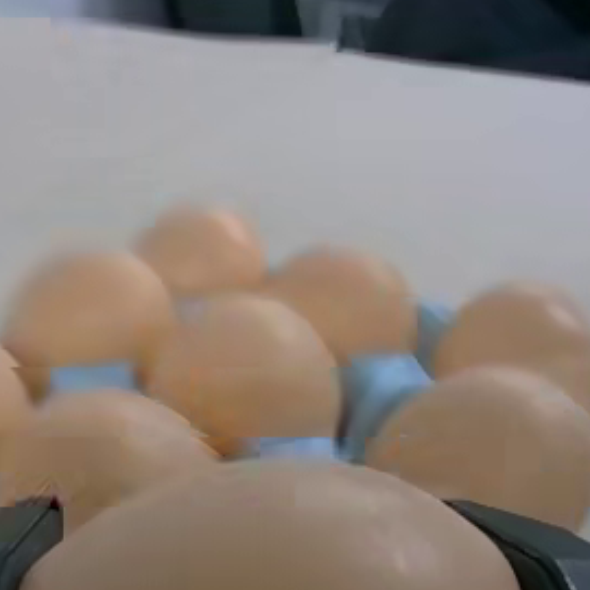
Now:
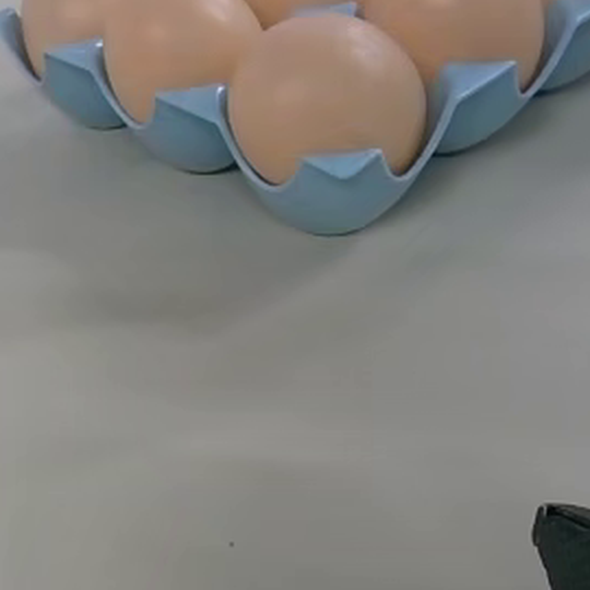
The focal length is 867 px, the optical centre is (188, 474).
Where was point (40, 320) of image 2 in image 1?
out of view
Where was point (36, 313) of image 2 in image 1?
out of view
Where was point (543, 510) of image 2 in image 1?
on the gripper
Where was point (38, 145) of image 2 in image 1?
out of view
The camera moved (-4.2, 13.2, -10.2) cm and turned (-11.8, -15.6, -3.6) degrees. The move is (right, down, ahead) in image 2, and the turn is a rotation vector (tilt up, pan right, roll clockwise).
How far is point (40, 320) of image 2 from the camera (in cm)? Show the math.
Same point in image 1: out of view, so can't triangulate
Estimated depth ≈ 21.9 cm
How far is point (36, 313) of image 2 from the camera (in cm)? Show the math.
Same point in image 1: out of view, so can't triangulate
Estimated depth ≈ 22.0 cm
